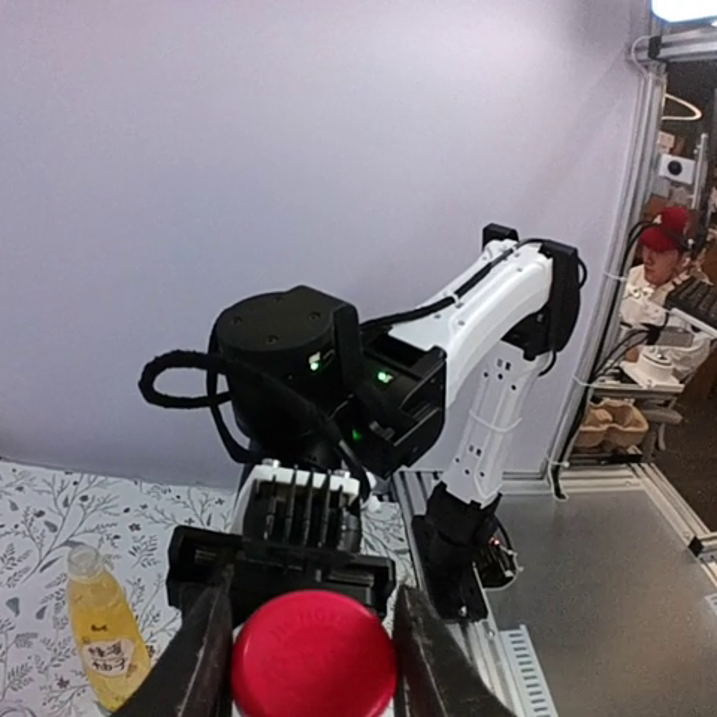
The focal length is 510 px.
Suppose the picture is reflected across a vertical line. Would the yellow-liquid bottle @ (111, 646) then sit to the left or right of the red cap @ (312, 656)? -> right
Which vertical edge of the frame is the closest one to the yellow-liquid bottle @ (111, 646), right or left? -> left
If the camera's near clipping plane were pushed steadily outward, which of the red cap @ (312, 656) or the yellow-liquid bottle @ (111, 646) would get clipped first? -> the red cap
